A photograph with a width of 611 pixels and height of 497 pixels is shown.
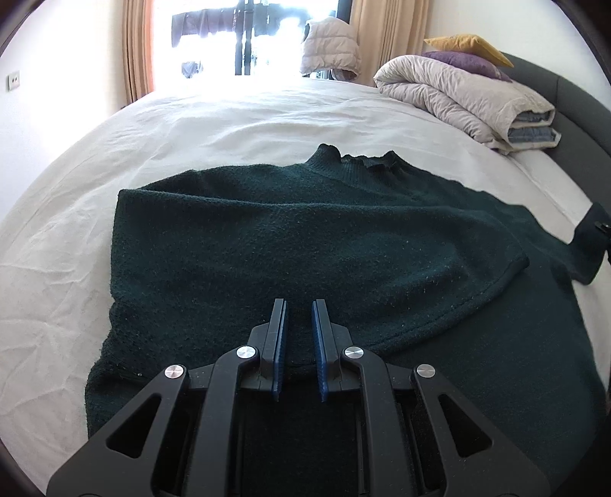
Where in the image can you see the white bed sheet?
(57, 267)

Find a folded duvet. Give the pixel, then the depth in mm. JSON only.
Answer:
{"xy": [465, 99], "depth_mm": 636}

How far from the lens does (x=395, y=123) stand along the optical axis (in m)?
0.497

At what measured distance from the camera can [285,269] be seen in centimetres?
13.9

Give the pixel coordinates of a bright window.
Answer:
(244,34)

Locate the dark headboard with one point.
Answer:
(573, 114)

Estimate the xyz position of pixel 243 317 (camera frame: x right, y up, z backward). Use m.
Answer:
(-0.029, -0.037, -0.117)

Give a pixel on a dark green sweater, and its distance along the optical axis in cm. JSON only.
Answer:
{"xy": [305, 237], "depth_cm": 15.5}

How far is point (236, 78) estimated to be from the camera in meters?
0.941

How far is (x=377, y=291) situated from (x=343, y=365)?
0.065m

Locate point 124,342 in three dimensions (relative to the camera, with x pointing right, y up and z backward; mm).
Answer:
(-89, -49, -90)

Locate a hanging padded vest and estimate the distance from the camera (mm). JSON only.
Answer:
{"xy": [330, 50], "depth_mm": 1403}

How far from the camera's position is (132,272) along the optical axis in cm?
11.9

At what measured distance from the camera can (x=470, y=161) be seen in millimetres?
419

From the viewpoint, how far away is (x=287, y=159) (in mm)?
272

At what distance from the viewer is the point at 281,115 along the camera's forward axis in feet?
1.373

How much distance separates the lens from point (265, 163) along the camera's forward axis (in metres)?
0.260

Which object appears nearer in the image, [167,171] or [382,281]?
[382,281]

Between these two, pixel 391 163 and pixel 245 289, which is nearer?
pixel 245 289

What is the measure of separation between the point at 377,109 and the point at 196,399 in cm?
74.3

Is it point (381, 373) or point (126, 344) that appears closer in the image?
point (381, 373)

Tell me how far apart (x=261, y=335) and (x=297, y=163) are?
0.220m

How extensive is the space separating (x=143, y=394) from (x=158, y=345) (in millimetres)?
52
